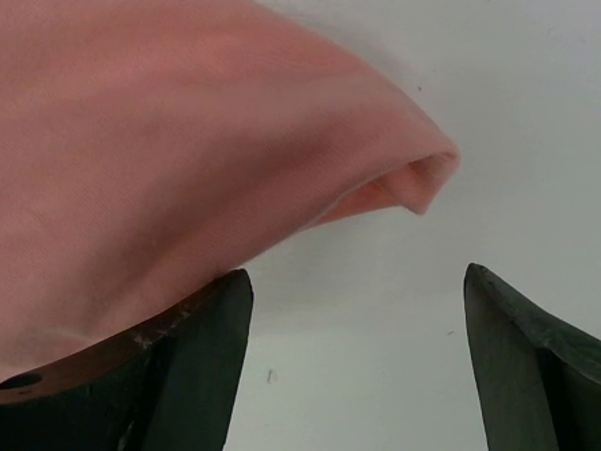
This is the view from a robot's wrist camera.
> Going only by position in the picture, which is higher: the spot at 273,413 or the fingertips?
the fingertips
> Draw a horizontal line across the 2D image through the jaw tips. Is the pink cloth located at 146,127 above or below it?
above
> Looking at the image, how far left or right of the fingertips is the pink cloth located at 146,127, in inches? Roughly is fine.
left by 2 in
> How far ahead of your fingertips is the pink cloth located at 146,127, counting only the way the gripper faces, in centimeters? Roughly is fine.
3 cm
